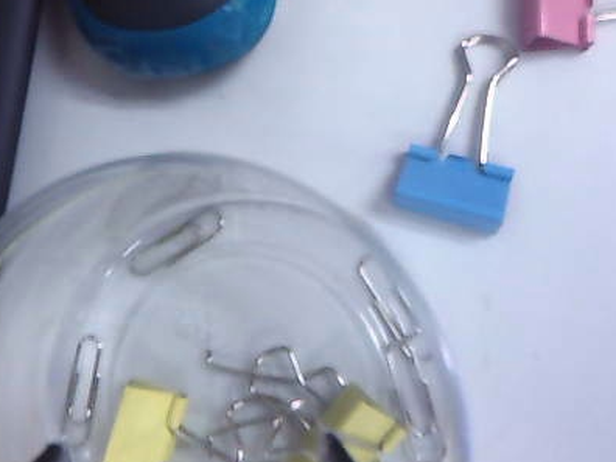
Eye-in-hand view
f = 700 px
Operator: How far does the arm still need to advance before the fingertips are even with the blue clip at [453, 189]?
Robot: The blue clip at [453, 189]: 81 mm.
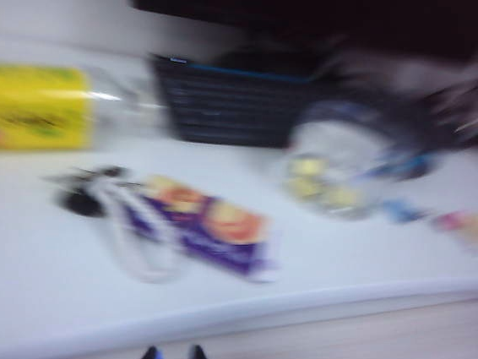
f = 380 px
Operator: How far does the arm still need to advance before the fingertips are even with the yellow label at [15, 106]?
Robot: The yellow label at [15, 106]: 198 mm.
